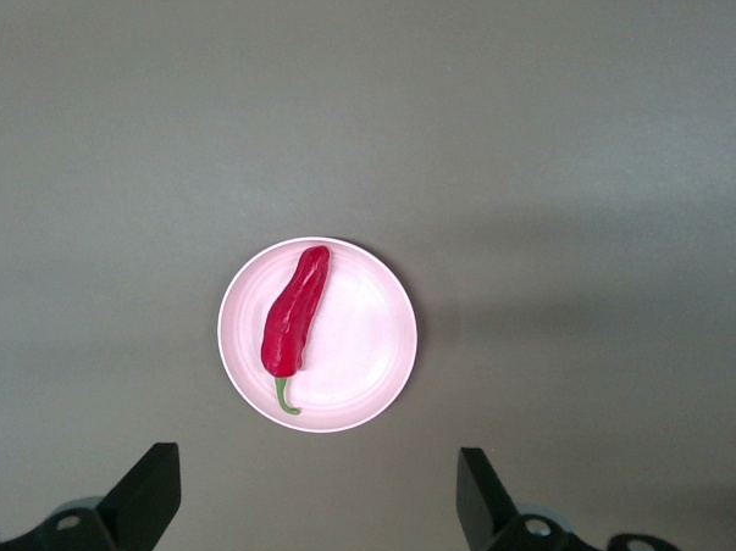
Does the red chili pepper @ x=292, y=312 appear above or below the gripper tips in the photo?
Above

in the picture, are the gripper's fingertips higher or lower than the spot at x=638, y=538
Higher

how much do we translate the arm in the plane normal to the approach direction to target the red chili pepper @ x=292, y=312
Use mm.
left by 44, up by 22

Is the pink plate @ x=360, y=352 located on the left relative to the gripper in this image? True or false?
False

